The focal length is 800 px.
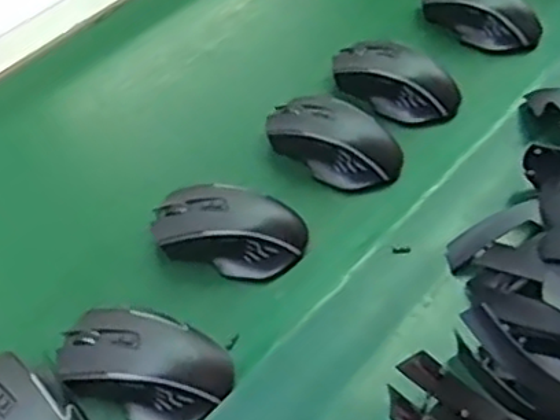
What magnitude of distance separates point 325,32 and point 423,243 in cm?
29.9

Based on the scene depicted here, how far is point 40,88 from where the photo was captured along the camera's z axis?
810 mm

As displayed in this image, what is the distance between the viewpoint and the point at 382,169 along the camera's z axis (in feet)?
2.193

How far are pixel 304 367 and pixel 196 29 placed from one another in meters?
0.377

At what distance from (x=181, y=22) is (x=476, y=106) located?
0.301 metres

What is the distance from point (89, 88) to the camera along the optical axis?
0.805 meters

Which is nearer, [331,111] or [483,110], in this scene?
[331,111]

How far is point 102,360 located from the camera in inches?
20.79

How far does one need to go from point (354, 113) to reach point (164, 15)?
260mm

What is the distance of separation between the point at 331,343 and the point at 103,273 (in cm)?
33.1

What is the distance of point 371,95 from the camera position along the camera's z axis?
29.15 inches

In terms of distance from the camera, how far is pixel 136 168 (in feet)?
2.638

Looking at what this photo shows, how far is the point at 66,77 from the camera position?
806 mm

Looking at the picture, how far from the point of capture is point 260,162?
2.306 feet

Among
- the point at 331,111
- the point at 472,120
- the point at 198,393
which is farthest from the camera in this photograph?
the point at 472,120

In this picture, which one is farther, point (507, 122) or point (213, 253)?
point (507, 122)

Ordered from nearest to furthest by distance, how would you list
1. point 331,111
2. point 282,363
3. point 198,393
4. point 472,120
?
point 198,393 < point 282,363 < point 331,111 < point 472,120

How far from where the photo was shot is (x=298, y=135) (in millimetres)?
681

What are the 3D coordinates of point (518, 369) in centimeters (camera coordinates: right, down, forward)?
(14.6, 9.8, 52.9)

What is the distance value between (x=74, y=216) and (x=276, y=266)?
11.97 inches

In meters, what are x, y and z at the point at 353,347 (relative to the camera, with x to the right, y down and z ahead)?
(0.050, 0.096, 0.583)

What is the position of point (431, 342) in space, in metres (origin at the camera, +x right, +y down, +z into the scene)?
(0.103, 0.091, 0.580)

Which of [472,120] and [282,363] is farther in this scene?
[472,120]
